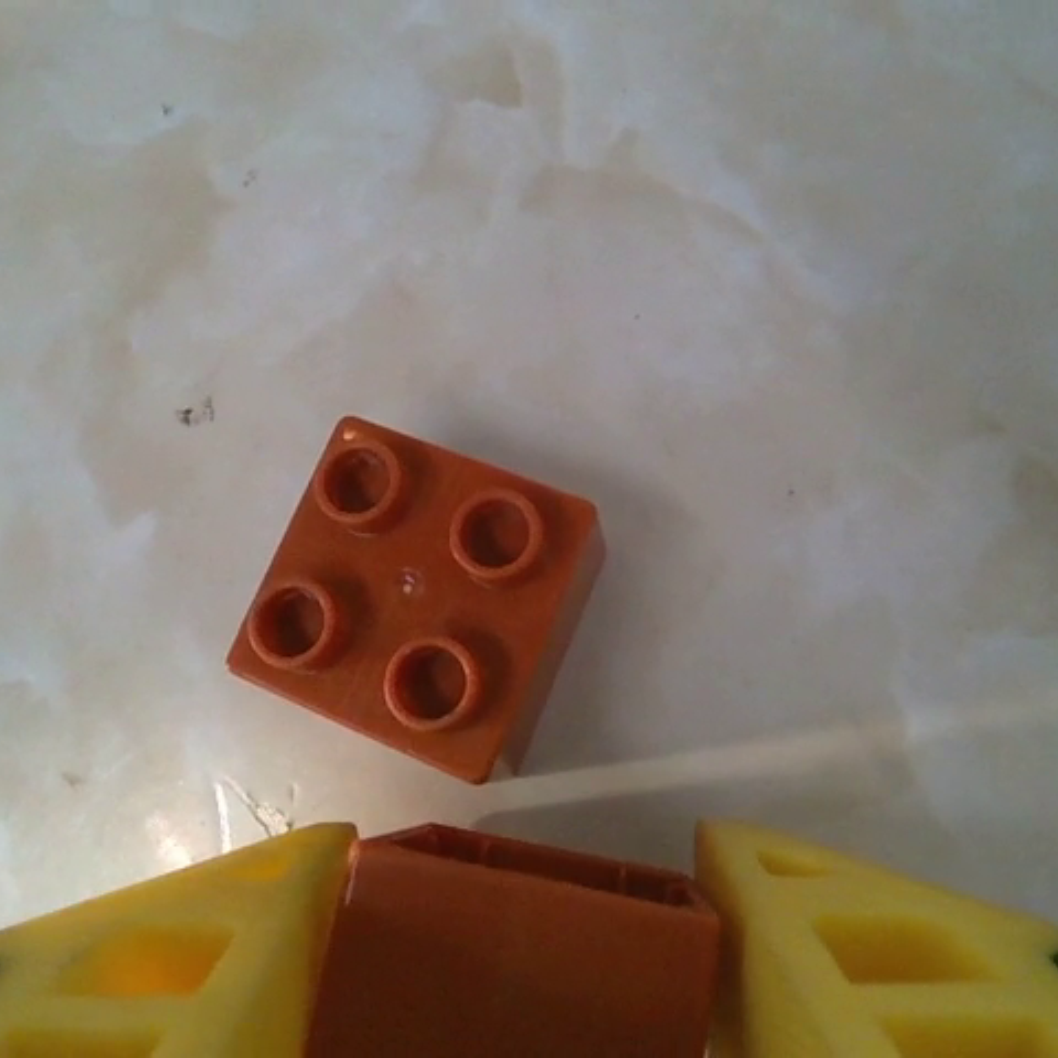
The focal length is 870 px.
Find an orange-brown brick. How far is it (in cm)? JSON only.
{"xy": [415, 611], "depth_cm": 9.0}
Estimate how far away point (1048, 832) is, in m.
0.094
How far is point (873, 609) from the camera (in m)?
0.103
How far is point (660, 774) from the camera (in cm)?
10.2
